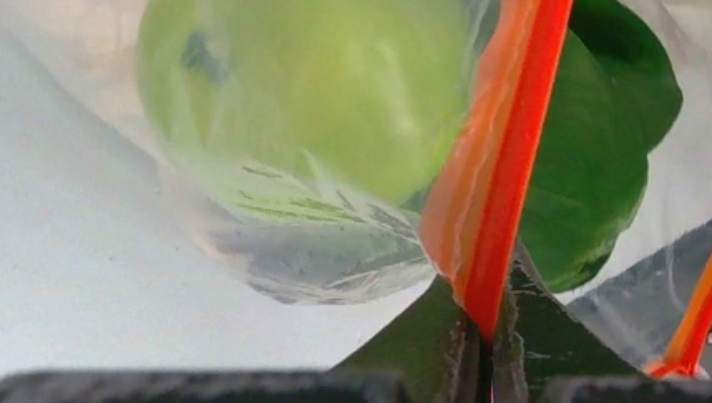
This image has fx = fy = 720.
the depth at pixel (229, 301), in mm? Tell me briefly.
Pixel (229, 301) sits 386 millimeters from the camera.
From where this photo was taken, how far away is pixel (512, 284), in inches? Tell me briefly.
The estimated depth of pixel (512, 284) from the camera is 4.3 inches.
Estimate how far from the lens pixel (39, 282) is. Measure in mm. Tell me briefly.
The camera is separated from pixel (39, 282) by 353 millimeters.
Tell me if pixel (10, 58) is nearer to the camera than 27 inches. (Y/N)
Y
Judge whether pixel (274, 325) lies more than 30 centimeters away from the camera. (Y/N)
Y
